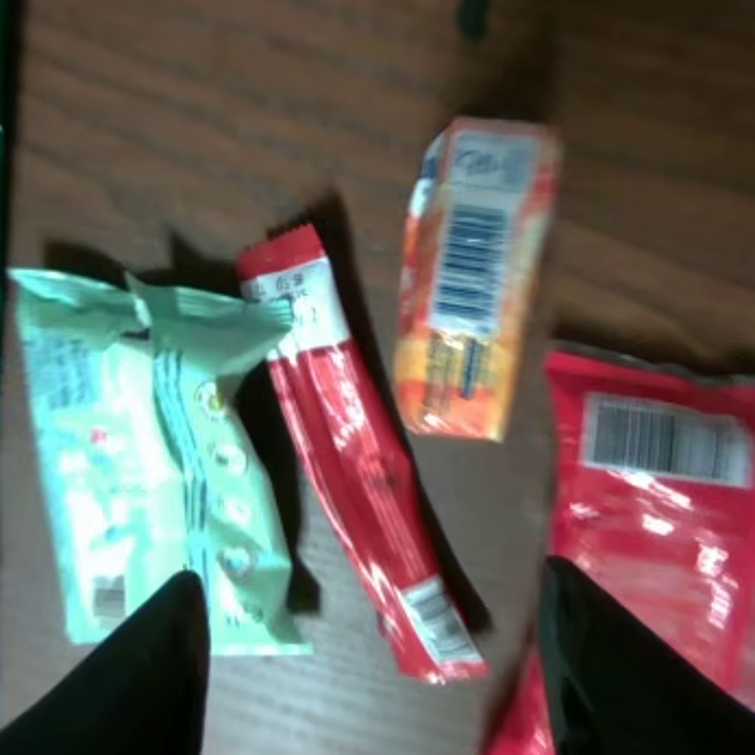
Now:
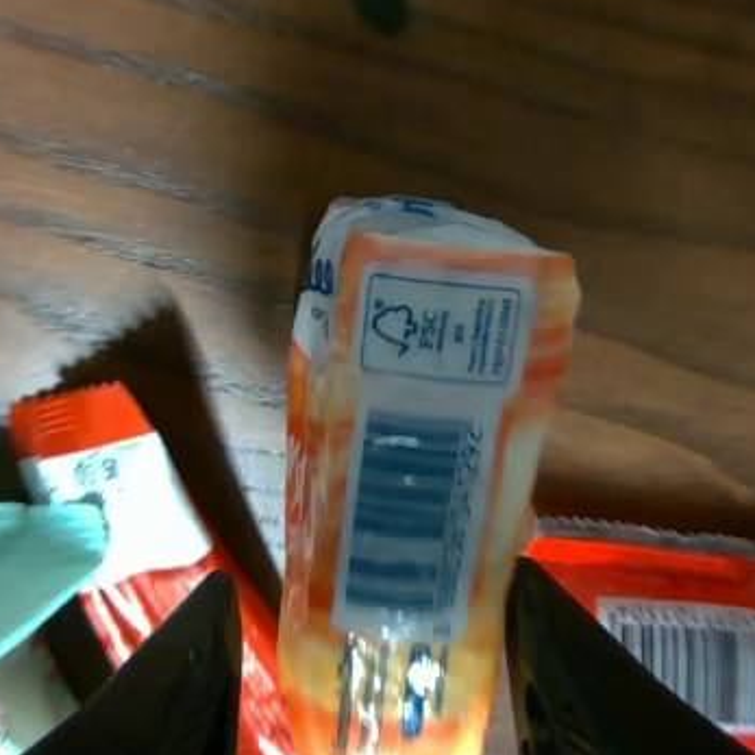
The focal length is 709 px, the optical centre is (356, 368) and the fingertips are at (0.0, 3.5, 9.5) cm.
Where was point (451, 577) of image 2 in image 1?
[491, 298]
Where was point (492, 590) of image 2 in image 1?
[515, 310]
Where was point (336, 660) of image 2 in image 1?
[426, 347]
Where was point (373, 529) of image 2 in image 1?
[451, 268]
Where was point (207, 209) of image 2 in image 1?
[366, 142]
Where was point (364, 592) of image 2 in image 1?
[444, 306]
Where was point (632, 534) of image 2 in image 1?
[615, 358]
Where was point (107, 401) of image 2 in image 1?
[302, 237]
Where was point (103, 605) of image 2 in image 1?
[282, 370]
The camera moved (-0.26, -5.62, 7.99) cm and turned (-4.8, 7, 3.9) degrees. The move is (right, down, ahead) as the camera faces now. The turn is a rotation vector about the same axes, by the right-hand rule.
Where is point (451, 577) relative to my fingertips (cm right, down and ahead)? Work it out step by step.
Same point in image 1: (491, 298)
Lens distortion: small
Corrected for the turn = (491, 298) rotated by (4.8, -7, -3.9) degrees = (397, 233)
Shift in y = 233 - 577 = -344 px
Pixels from centre = 233 - 368 = -135 px
Depth = (focal length * move down - pixels from centre * move ahead) / shift = (709 * (-5.62) - (-135) * 7.99) / (-344) = (-3984.58 - (-1078.65)) / (-344) = -2905.93 / (-344) = 8.4 cm
Right of the camera = (x - centre x) * depth / focal length = (451 - 356) * 8.4 / 709 = 1.1 cm
Down from the camera = (y - centre y) * depth / focal length = (577 - 368) * 8.4 / 709 = 2.5 cm
From the fingertips = (right, down, depth) - fingertips = (1.1, 2.5, 8.4) - (0.0, 3.5, 9.5) = (1.1, -1.0, -1.1) cm
Between the fingers? maybe
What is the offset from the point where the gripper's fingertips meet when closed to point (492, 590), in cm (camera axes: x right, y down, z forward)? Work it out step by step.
Same point in image 1: (515, 310)
Lens distortion: small
Corrected for the turn = (515, 310) rotated by (4.8, -7, -3.9) degrees = (421, 244)
Shift in y = 244 - 590 = -346 px
Pixels from centre = 244 - 368 = -124 px
Depth = (focal length * move down - pixels from centre * move ahead) / shift = (709 * (-5.62) - (-124) * 7.99) / (-346) = (-3984.58 - (-990.76)) / (-346) = -2993.82 / (-346) = 8.7 cm
Right of the camera = (x - centre x) * depth / focal length = (492 - 356) * 8.7 / 709 = 1.7 cm
Down from the camera = (y - centre y) * depth / focal length = (590 - 368) * 8.7 / 709 = 2.7 cm
From the fingertips = (right, down, depth) - fingertips = (1.7, 2.7, 8.7) - (0.0, 3.5, 9.5) = (1.7, -0.8, -0.8) cm
Between the fingers? maybe
